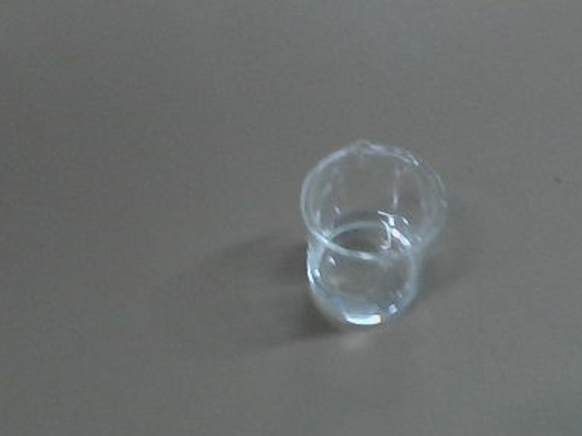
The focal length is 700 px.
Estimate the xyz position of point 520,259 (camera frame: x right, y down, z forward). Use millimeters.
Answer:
(96, 17, 291)

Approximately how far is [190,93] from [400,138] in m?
0.11

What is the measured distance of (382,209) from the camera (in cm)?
30.7

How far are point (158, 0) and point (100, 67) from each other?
0.182 ft

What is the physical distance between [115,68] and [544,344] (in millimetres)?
241

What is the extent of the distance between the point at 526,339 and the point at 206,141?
16.7 centimetres

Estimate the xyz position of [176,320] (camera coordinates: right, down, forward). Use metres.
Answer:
(-0.046, 0.041, 0.279)

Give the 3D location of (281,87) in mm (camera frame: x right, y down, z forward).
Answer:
(-5, -65, 348)

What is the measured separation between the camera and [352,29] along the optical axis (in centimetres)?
37.0

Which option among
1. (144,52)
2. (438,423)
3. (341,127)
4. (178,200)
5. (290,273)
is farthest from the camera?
(144,52)

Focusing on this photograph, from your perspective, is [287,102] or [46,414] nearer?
[46,414]

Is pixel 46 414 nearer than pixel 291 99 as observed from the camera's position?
Yes

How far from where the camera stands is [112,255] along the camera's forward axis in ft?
0.97

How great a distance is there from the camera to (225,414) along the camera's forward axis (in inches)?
10.16

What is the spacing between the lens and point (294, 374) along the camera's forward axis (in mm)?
266

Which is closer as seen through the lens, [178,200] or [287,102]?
[178,200]

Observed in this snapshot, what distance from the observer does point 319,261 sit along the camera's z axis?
29.2 centimetres

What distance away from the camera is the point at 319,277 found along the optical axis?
0.947 feet

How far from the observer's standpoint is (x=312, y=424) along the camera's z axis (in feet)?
0.84

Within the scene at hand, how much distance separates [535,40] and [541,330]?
6.54 inches

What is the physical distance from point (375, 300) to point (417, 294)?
0.02 m

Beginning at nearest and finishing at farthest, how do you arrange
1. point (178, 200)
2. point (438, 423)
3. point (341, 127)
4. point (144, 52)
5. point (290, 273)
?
point (438, 423), point (290, 273), point (178, 200), point (341, 127), point (144, 52)

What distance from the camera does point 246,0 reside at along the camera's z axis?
384 mm
